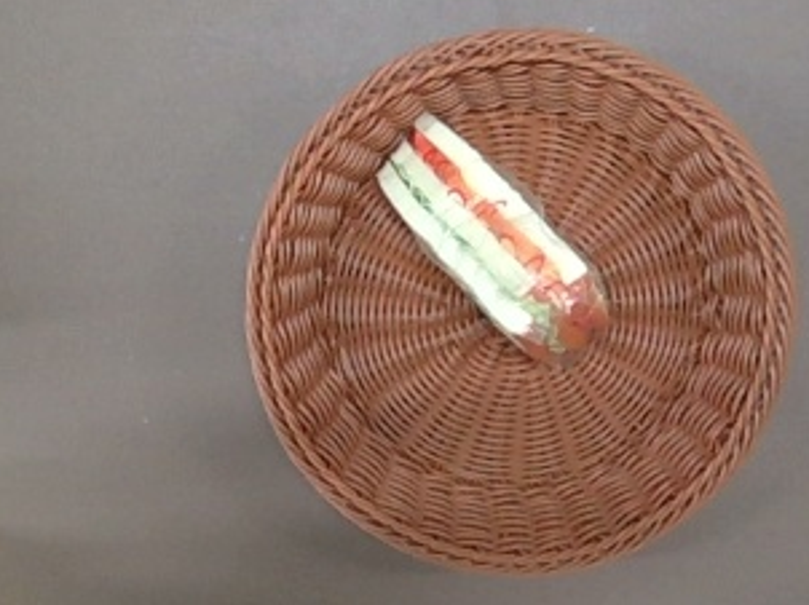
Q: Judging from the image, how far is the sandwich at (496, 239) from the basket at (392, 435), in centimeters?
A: 16.2 cm
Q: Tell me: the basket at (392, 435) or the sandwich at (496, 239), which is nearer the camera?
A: the sandwich
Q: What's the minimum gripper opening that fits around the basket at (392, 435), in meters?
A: 0.289 m
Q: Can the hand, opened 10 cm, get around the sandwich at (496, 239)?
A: yes
